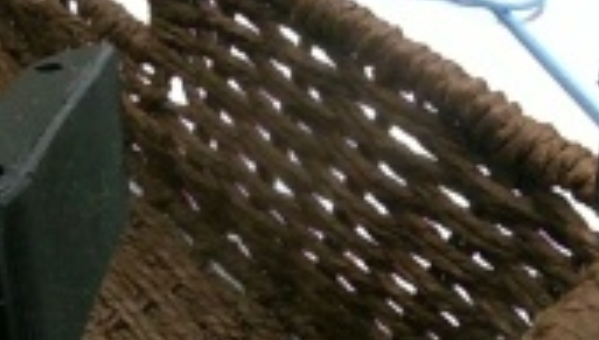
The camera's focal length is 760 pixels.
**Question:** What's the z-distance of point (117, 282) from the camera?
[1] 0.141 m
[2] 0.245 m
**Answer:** [2]

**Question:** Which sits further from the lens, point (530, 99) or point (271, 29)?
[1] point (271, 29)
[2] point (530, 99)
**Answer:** [2]

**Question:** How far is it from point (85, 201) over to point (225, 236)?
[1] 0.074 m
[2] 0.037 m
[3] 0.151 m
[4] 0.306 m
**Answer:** [3]

